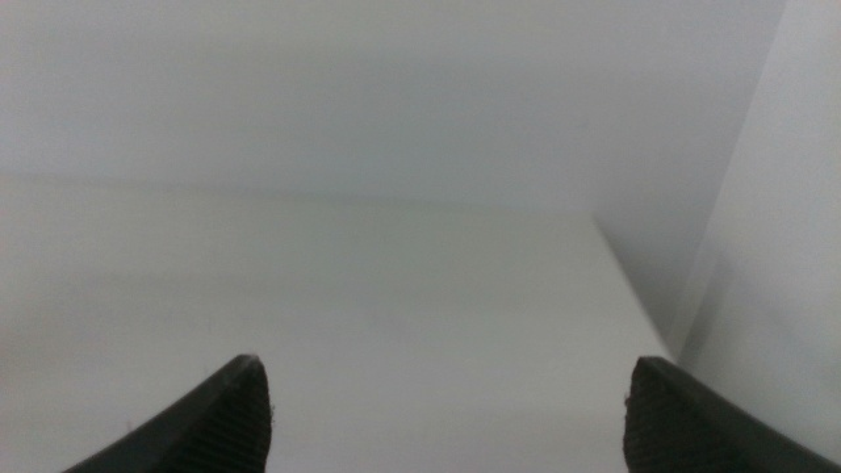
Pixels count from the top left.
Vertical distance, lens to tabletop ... 28.3 cm
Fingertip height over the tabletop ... 19.9 cm
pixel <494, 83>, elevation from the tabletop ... 13.2 cm
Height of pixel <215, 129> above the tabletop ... 5.9 cm
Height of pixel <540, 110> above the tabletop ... 10.8 cm
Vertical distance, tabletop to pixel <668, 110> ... 11.9 cm
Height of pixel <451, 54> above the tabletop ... 15.8 cm
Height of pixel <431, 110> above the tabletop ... 9.9 cm
